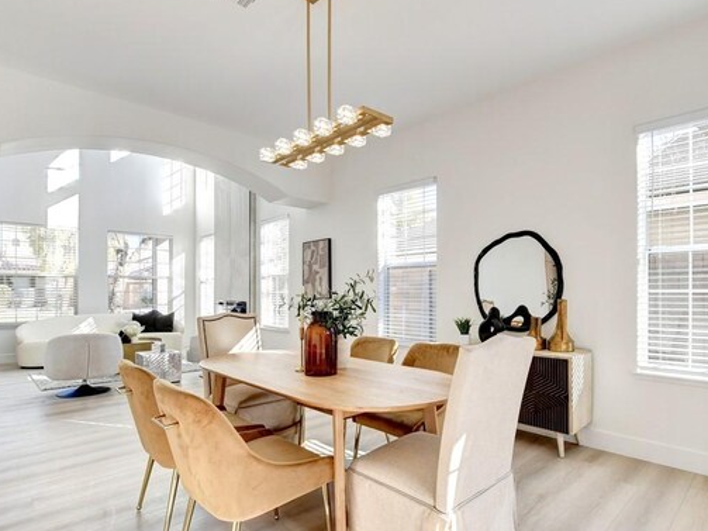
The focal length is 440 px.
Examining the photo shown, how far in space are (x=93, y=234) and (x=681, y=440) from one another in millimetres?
8788

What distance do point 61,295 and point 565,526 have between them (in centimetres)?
850

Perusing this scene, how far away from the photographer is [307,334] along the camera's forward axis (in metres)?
2.40

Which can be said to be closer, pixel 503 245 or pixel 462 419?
pixel 462 419

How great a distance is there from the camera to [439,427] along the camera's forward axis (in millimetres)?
2457

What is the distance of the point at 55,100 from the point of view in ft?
12.5

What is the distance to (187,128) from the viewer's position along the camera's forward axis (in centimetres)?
449

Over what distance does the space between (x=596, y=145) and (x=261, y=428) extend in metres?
3.00

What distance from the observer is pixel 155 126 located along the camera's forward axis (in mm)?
4273

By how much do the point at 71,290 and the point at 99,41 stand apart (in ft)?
20.2

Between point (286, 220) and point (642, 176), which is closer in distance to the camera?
point (642, 176)

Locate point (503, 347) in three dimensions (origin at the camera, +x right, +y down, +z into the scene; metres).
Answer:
(0.56, 0.30, 1.60)

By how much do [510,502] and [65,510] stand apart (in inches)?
92.3

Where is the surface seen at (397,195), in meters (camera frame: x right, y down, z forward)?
(0.48, -0.76, 4.81)

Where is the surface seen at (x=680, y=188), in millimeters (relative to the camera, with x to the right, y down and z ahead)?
(2188, -518, 2827)

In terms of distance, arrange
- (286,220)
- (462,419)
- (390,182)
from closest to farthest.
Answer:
1. (462,419)
2. (390,182)
3. (286,220)

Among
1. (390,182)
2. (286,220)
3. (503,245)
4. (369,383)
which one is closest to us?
(369,383)

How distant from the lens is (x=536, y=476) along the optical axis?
2689mm

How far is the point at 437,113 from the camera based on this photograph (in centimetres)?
429

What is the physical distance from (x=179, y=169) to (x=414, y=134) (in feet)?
20.6

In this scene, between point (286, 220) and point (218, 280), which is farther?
point (218, 280)

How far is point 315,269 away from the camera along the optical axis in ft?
18.8

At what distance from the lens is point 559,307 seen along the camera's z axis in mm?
3216
